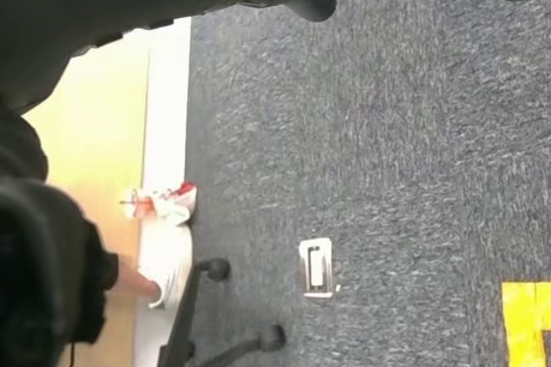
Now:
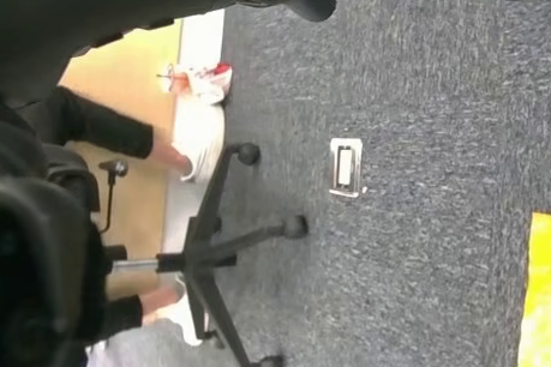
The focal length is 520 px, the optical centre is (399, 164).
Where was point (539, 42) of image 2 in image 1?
[482, 121]
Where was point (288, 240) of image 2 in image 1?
[266, 353]
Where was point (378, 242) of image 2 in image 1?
[358, 340]
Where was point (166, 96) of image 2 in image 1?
[130, 222]
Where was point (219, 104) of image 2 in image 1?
[185, 224]
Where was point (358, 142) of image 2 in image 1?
[326, 241]
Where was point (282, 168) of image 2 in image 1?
[254, 279]
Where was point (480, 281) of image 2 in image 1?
[463, 362]
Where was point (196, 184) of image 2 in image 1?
[165, 309]
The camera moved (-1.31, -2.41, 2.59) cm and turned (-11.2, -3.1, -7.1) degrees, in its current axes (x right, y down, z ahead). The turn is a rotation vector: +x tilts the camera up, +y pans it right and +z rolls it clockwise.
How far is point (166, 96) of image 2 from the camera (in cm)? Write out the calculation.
Same point in image 1: (130, 222)
Lens distortion: small
With the camera's turn undone = (130, 222) rotated by (11.2, 3.1, 7.1) degrees = (165, 89)
Shift in y = 89 - 96 = -7 px, too small to triangulate
Depth by eye ≈ 187.7 cm
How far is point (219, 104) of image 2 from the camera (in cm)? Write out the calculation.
Same point in image 1: (185, 224)
Lens distortion: small
With the camera's turn undone = (185, 224) rotated by (11.2, 3.1, 7.1) degrees = (218, 97)
Shift in y = 97 - 104 = -7 px, too small to triangulate
Depth by eye ≈ 183.7 cm
